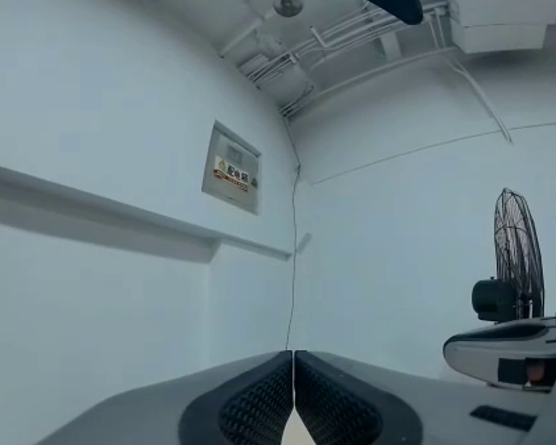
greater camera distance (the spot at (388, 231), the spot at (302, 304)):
spot at (302, 304)
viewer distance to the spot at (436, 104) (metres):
1.33
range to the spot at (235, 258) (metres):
1.22
